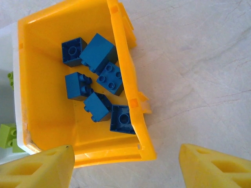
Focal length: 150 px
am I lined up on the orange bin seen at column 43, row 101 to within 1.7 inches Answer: No.
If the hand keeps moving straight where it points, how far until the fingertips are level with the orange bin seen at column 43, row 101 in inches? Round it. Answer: 3
